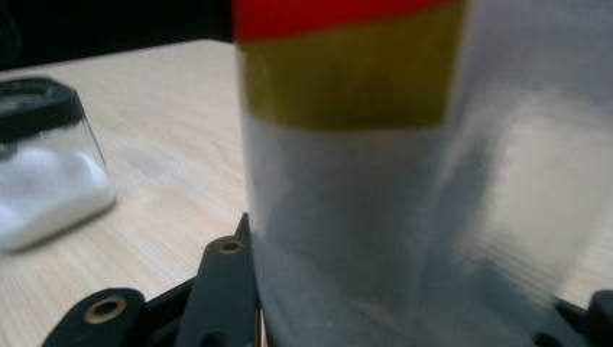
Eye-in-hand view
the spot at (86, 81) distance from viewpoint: 0.46 meters
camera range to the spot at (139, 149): 0.30 meters
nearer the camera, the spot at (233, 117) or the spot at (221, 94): the spot at (233, 117)
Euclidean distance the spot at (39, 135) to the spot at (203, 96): 0.26 meters
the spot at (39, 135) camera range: 0.17 meters
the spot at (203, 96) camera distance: 0.42 meters
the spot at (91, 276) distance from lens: 0.18 meters
